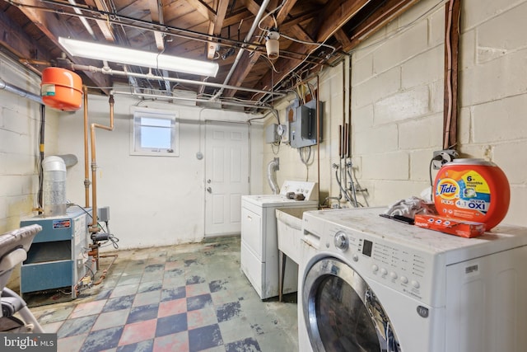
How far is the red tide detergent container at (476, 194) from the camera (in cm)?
71.8
